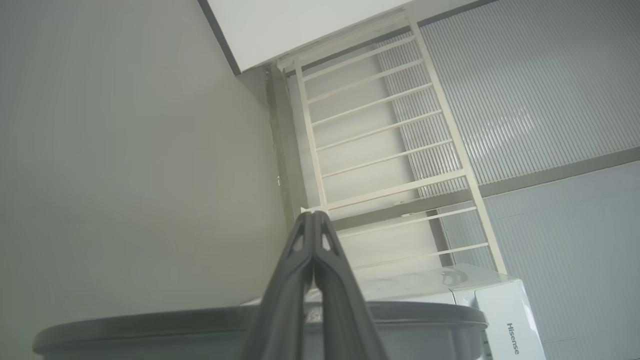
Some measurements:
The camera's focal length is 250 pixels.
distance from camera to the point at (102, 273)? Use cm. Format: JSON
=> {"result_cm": 48.9}
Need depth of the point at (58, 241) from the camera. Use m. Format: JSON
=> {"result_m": 0.432}
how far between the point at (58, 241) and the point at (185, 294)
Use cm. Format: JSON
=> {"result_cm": 32.4}
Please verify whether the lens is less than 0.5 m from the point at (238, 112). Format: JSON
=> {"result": false}
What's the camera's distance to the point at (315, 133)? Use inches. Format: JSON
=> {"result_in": 53.1}
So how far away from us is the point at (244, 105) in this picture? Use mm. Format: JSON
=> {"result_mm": 1278}
